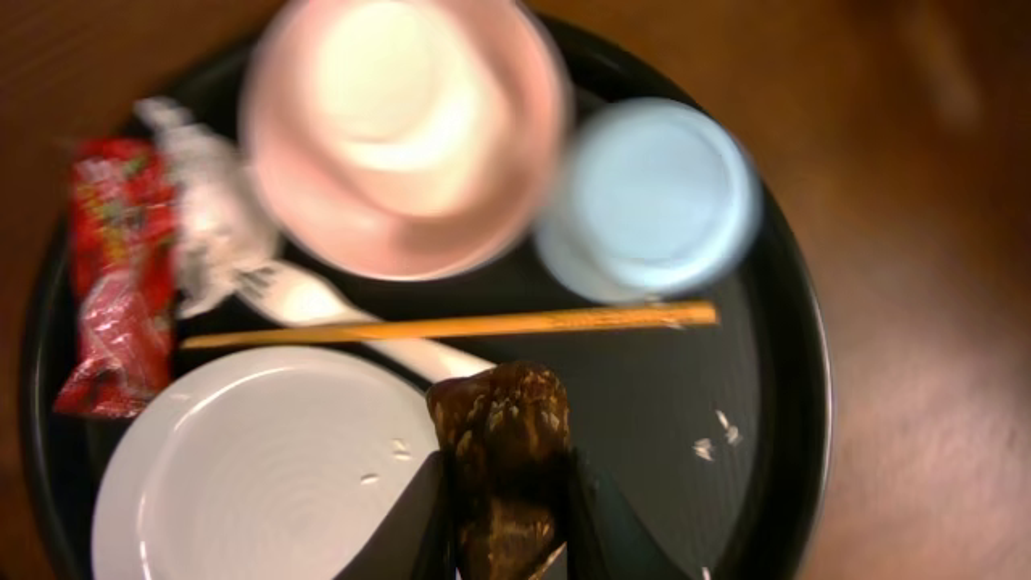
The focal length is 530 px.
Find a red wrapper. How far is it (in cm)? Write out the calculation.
Position in the image: (123, 211)
Edge pixels: (110, 415), (131, 141)
Apparent span = √((131 - 110)² + (415 - 141)²) = 275 px
True span ≈ 12.9 cm
Distance from the camera = focal length × true span / apparent span = 530 × 12.9 / 275 = 24.9 cm
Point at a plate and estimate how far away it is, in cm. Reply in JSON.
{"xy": [269, 456], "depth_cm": 25.1}
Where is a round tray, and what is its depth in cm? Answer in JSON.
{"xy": [728, 508], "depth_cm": 24.2}
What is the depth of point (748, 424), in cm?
24.0
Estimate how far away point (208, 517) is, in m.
0.254
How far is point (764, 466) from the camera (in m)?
0.240
